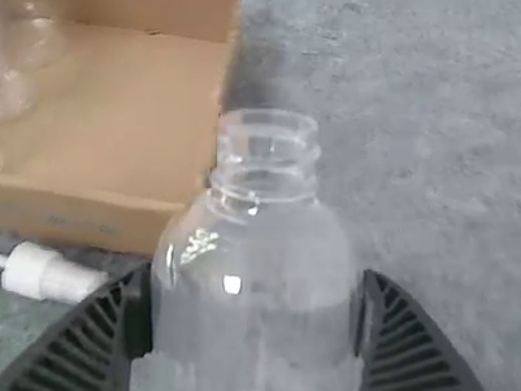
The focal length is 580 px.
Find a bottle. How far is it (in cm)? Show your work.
Position in the image: (255, 381)
Edges: (152, 292), (361, 296)
Size in the image = sqrt((361 - 152)^2 + (296 - 292)^2) = 209 px
Actual size ≈ 4.4 cm
Distance from the camera = focal length * actual size / size in the image = 580 * 4.4 / 209 = 12.2 cm
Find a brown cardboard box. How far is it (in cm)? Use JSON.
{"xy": [111, 155], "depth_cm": 29.8}
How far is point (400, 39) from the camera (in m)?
0.335
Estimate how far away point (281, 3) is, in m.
0.350
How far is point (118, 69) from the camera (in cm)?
32.8
